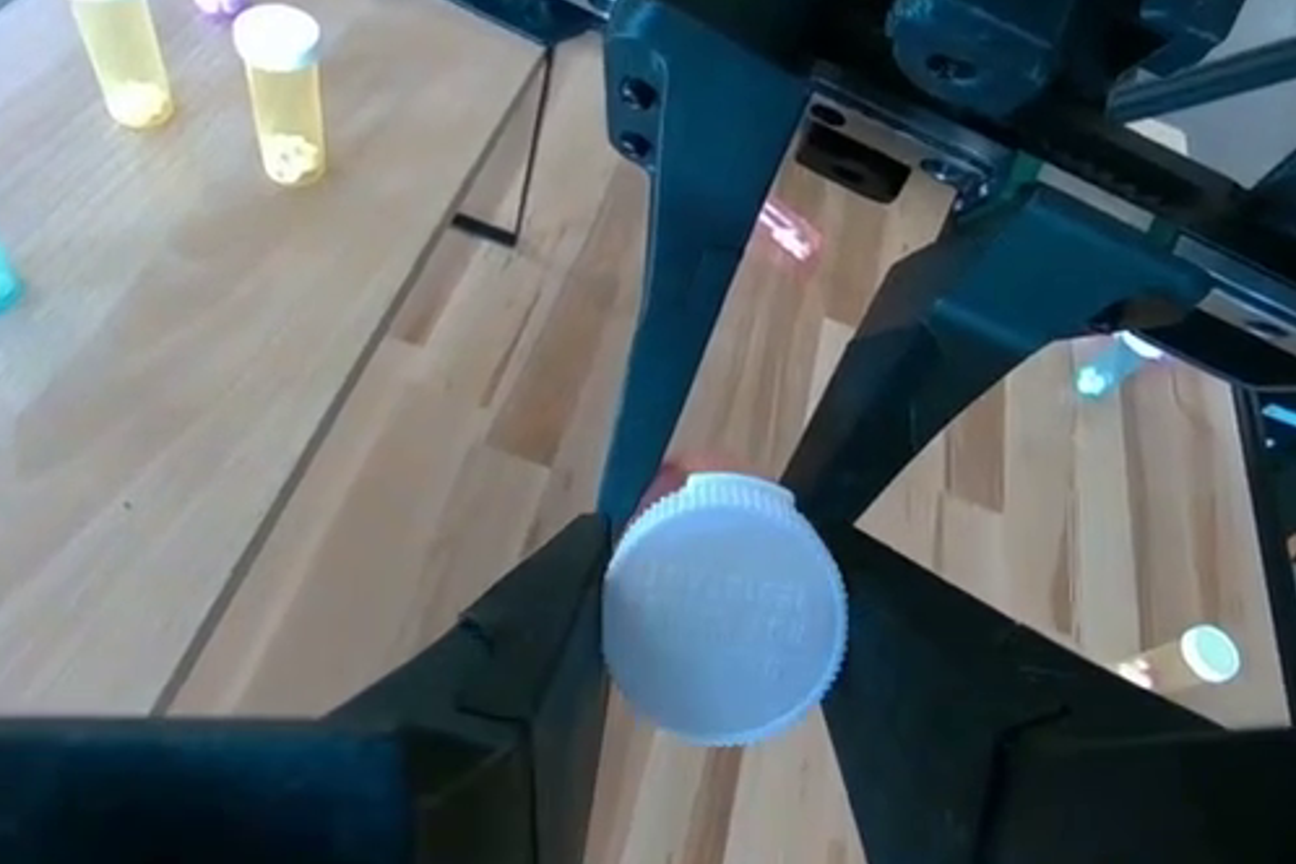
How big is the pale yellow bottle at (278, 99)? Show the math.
True size ≈ 6.4 cm
Opposite edges: (274, 3), (283, 182)
Size in pixels = √((283 − 274)² + (182 − 3)²) = 179 px
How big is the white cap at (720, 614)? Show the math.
True size ≈ 2.7 cm
Opposite edges: (645, 514), (798, 718)
Size in pixels = √((798 − 645)² + (718 − 514)²) = 255 px
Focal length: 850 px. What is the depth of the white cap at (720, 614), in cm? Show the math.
Distance = focal length × true size ÷ size in pixels = 850 × 2.7 ÷ 255 = 9.0 cm
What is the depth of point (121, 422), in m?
0.257
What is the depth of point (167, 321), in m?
0.279
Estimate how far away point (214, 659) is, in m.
0.362
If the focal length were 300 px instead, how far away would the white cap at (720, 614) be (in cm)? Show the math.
Distance = focal length × true size ÷ size in pixels = 300 × 2.7 ÷ 255 = 3.2 cm
